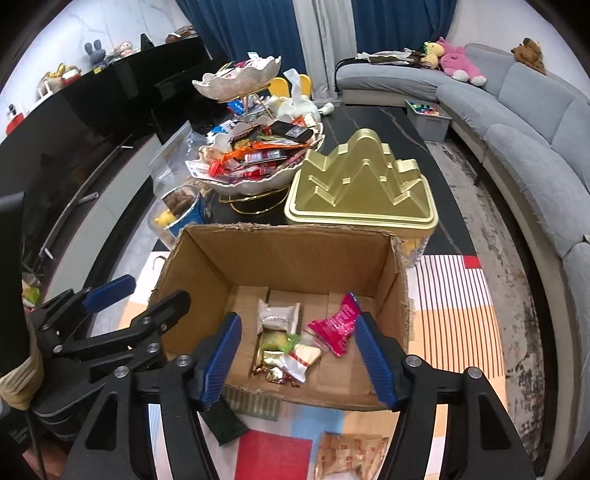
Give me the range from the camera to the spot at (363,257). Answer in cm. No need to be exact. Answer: Maybe 23cm.
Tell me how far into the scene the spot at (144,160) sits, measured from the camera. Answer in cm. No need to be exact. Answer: About 117cm from the camera.
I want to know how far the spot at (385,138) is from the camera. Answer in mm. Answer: 575mm, roughly.
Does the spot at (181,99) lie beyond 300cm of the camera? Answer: no
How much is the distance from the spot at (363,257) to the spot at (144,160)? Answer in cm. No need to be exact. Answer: Looks like 158cm.
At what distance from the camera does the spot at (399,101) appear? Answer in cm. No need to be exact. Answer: Estimated at 129cm.
